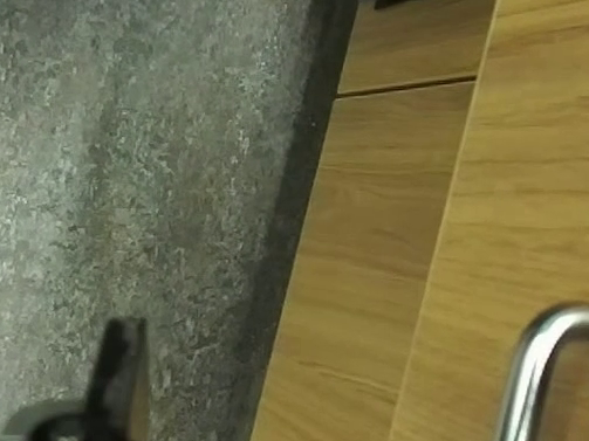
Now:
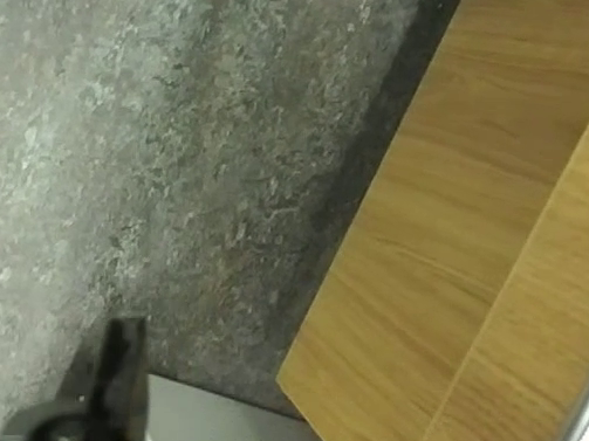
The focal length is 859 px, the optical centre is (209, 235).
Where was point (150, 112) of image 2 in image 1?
[53, 278]
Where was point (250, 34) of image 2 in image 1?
[138, 184]
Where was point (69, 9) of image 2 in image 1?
out of view
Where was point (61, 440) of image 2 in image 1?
on the gripper
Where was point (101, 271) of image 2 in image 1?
out of view
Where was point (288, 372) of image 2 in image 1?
out of view
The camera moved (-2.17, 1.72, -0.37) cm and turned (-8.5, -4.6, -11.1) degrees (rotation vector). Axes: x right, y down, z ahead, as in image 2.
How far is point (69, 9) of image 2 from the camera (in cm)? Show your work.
Same point in image 1: out of view, so can't triangulate
Depth ≈ 83.2 cm
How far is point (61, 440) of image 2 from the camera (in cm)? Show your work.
Same point in image 1: it moves with the camera, so can't triangulate
Depth ≈ 11.3 cm
